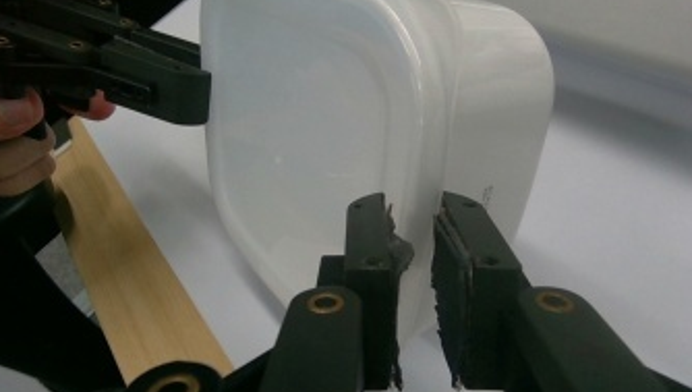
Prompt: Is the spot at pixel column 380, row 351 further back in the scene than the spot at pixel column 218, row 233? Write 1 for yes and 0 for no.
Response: 0

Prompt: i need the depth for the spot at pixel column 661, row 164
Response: Depth: 7.4 in.

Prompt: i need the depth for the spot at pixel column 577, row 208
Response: I'd say 7.6 in.

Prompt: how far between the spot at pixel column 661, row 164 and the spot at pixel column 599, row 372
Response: Estimated: 7.0 in.

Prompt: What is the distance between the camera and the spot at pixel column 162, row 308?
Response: About 10.6 in.

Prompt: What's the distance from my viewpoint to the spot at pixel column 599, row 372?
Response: Roughly 2.1 in.

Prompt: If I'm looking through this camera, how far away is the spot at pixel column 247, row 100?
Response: Estimated at 7.0 in.

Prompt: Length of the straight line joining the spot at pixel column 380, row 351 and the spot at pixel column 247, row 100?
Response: 5.1 in

